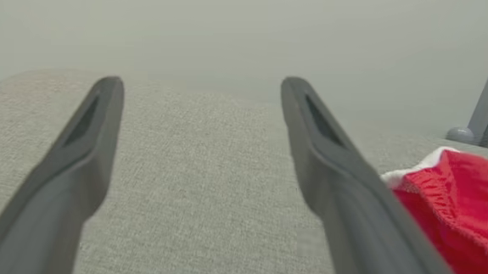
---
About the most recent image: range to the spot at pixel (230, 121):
40.5 centimetres
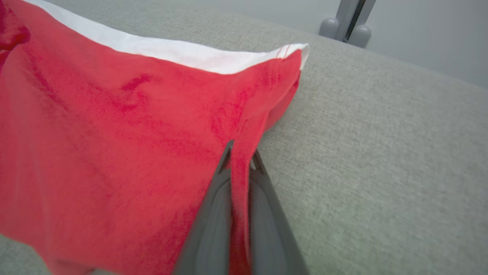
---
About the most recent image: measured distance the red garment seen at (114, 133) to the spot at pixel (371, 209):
16.1 centimetres
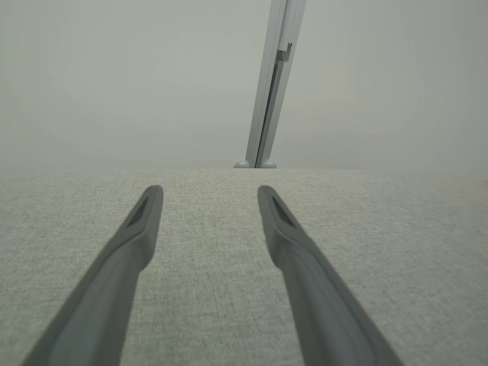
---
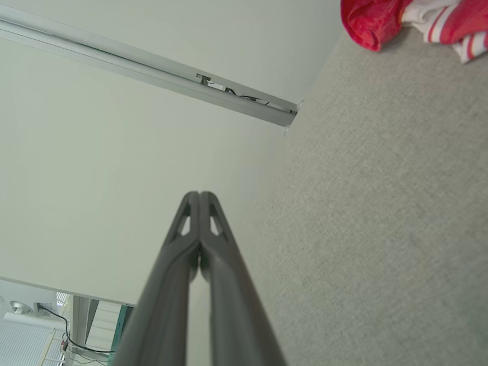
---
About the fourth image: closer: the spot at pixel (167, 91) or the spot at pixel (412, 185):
the spot at pixel (412, 185)
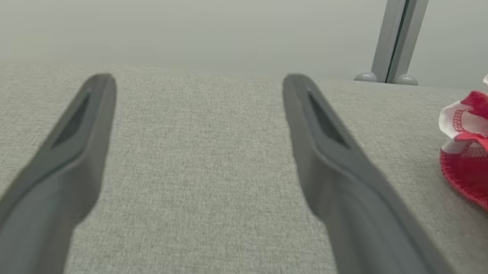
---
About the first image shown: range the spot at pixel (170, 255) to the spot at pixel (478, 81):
61.2 centimetres
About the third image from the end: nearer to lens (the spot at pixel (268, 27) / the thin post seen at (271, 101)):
the spot at pixel (268, 27)
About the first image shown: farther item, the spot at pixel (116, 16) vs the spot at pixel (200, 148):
the spot at pixel (116, 16)
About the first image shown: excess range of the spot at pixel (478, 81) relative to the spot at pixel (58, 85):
24.3 centimetres
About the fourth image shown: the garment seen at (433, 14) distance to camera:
20.0 centimetres
